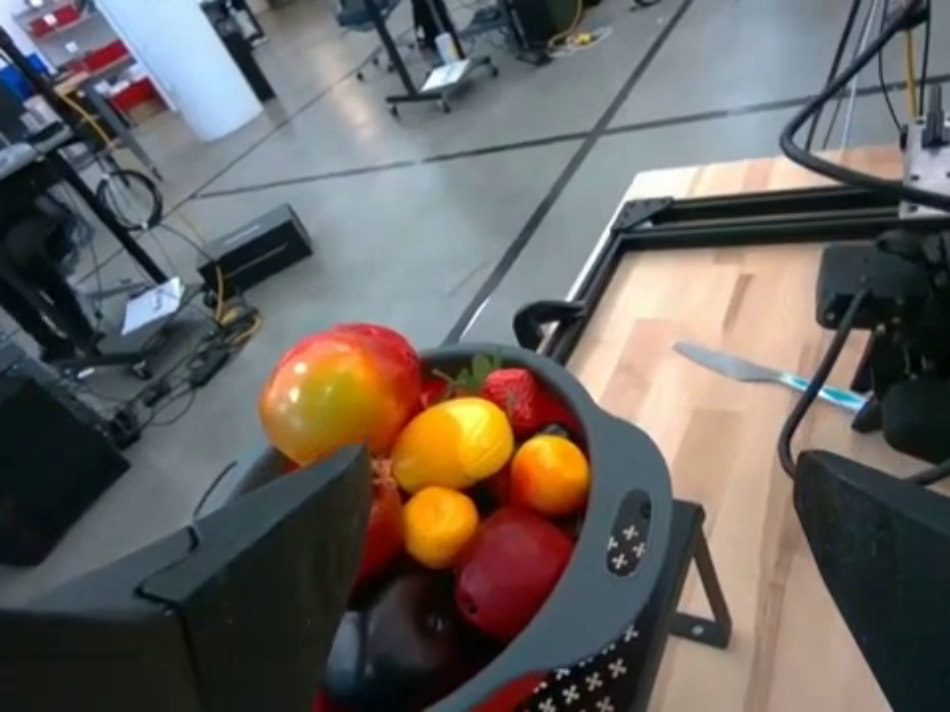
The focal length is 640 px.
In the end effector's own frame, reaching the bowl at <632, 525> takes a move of 1 in to the right, 3 in down and 4 in forward.
